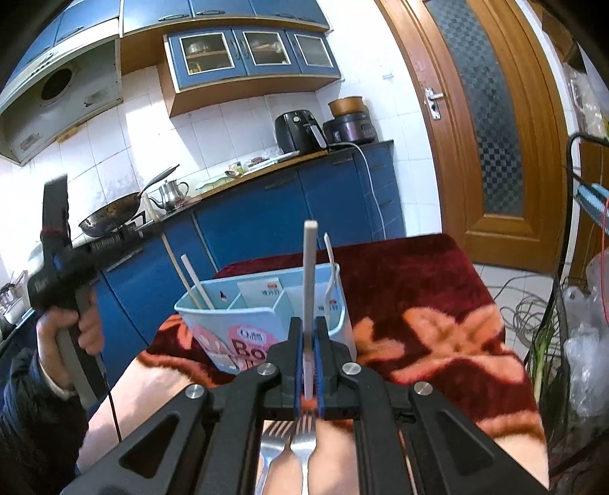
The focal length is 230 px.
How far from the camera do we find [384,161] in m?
1.286

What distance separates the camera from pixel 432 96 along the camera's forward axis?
84.0 cm

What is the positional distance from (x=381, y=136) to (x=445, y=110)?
516mm

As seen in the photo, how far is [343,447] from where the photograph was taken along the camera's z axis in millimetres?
150

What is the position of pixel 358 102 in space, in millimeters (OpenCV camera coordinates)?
(321, -979, 1141)

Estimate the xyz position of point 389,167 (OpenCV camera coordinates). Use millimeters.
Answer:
(535, -615, 1324)

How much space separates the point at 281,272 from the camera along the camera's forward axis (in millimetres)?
246

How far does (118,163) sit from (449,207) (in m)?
1.834

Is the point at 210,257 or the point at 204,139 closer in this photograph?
the point at 210,257

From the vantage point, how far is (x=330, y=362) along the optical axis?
83mm

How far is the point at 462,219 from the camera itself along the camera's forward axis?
3.636 feet

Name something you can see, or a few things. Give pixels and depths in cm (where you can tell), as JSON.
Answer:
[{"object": "white-handled steel fork", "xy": [309, 267]}, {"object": "light-blue plastic organizer box", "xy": [267, 324], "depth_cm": 19.7}]

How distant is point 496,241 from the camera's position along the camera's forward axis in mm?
978

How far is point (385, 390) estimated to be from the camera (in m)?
0.065

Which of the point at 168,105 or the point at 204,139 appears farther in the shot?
the point at 204,139

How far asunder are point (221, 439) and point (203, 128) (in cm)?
143.0

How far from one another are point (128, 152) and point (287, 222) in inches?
37.64

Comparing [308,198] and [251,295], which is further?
[308,198]
